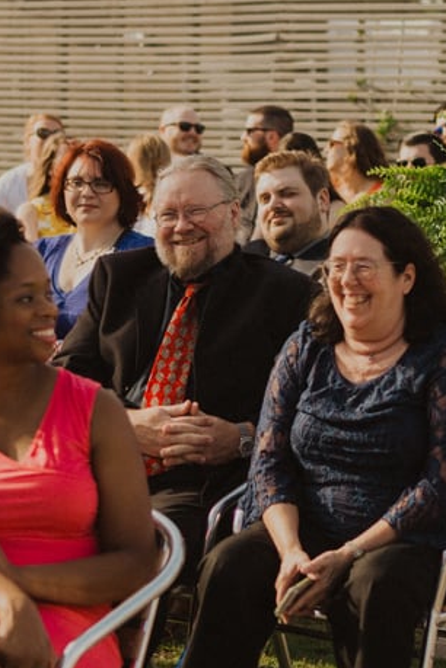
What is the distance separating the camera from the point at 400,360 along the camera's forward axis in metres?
4.66

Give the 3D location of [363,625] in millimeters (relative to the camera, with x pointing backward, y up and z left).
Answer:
(-4304, -696, -336)

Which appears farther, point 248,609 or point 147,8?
point 147,8

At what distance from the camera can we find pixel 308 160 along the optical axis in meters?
6.79

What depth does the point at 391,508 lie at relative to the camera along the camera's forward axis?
14.8 feet

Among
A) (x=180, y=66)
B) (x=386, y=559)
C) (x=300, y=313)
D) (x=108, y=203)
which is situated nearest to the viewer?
(x=386, y=559)

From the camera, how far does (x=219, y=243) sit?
5.30 m

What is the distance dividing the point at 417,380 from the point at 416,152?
5407 mm

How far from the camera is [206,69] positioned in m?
16.7

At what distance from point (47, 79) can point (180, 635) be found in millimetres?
12623

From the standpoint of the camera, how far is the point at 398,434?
457 centimetres

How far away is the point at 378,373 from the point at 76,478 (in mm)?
1196

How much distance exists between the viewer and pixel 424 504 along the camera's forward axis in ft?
14.6

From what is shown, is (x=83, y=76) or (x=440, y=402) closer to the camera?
(x=440, y=402)

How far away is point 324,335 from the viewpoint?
4807 millimetres

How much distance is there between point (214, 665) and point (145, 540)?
82 centimetres

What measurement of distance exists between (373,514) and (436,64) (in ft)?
35.1

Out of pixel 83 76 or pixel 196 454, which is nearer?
pixel 196 454

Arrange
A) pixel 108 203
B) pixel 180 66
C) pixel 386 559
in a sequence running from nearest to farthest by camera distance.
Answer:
pixel 386 559
pixel 108 203
pixel 180 66

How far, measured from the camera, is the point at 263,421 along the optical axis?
4822mm

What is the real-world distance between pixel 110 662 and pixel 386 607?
86 centimetres

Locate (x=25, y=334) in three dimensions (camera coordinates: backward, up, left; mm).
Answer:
(-3746, 0, 408)

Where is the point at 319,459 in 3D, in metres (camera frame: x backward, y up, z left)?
(-4.69, -0.33, -0.25)
